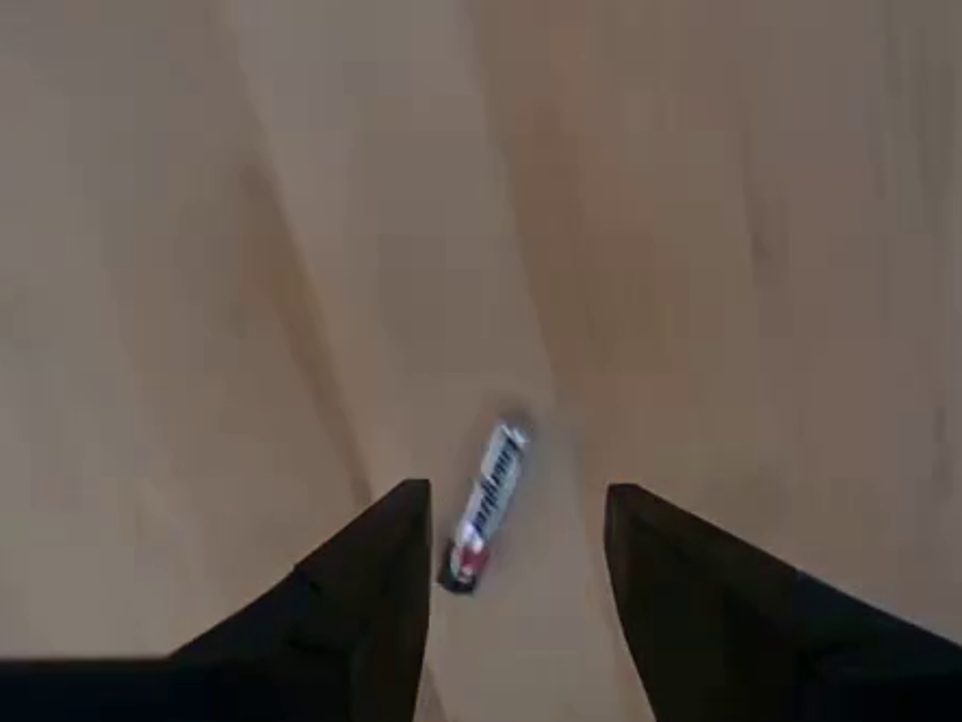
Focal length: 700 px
would 30 mm of forward travel leave the gripper short of the small battery at 501,467
(A) Yes (B) No
(A) Yes
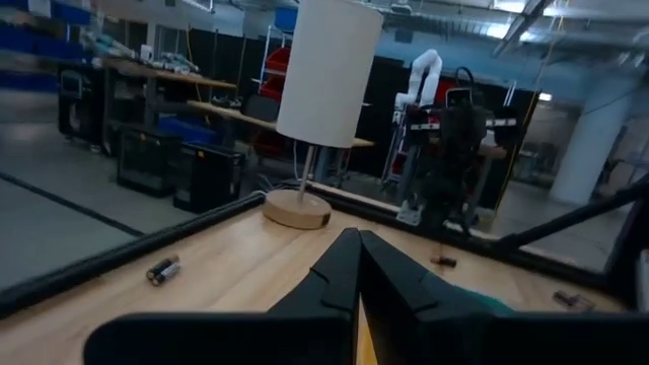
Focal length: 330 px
would 500 mm of forward travel leave the gripper short of the black-and-copper cylindrical battery at 154,272
(A) Yes (B) No
(B) No
